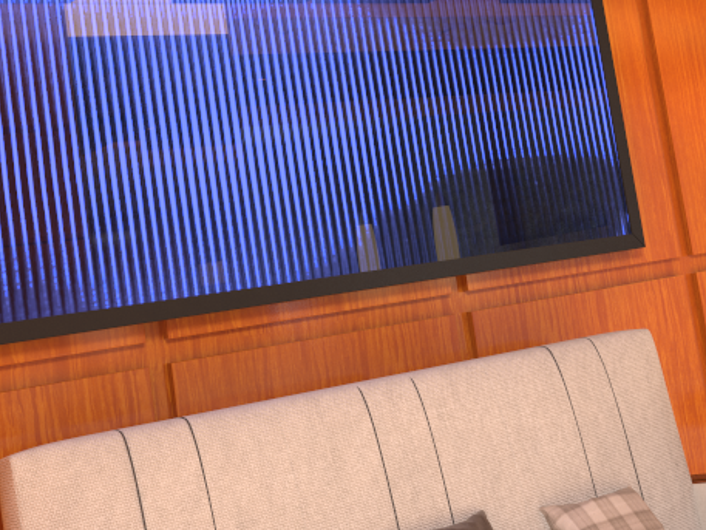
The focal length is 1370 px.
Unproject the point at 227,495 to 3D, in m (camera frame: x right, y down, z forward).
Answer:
(-0.23, 0.43, 2.69)

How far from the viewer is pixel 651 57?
3847 mm

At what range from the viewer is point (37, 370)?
9.28ft

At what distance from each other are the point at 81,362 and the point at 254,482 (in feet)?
1.49

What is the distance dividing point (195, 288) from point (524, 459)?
2.64ft

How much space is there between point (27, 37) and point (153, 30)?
0.28 metres

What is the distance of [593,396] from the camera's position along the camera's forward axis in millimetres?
3188

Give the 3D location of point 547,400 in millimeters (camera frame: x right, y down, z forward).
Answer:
(438, 303, 3119)

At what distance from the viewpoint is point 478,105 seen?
134 inches

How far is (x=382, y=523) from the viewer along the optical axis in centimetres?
283

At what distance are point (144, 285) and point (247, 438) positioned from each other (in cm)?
40

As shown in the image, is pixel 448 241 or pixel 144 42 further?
pixel 448 241

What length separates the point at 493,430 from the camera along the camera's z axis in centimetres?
302

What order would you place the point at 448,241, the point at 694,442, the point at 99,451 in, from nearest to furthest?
the point at 99,451, the point at 448,241, the point at 694,442

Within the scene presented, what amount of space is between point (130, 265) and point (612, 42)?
1.59 m

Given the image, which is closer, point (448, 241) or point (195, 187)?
point (195, 187)

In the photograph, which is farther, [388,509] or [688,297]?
[688,297]

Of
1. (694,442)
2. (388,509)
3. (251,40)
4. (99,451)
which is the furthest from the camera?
(694,442)

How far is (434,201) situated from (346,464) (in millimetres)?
750

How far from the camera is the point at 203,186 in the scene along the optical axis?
2.98 meters

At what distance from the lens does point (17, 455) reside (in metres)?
2.55

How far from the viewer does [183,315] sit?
2.92 metres

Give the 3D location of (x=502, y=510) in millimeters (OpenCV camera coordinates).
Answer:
(320, 516, 2982)
